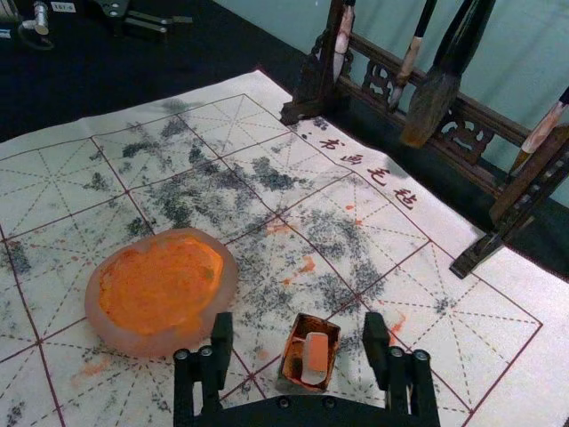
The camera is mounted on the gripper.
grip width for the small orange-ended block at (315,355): 1.1 cm.
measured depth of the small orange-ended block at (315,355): 16.0 cm.
